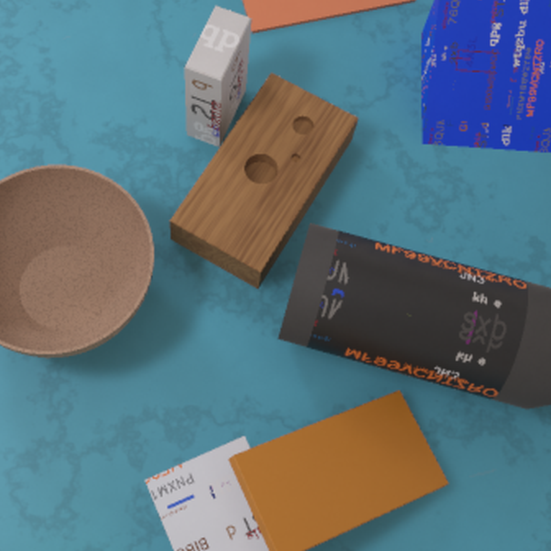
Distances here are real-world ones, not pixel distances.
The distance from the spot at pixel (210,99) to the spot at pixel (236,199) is 55 millimetres.
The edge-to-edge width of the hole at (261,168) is 18 millimetres.
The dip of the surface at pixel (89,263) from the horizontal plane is 1°.
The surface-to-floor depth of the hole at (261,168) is 9 millimetres.
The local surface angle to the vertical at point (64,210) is 36°.
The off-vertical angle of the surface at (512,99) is 57°.
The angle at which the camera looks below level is 69°.
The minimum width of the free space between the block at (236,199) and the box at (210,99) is 7 millimetres.
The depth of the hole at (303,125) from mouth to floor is 5 millimetres.
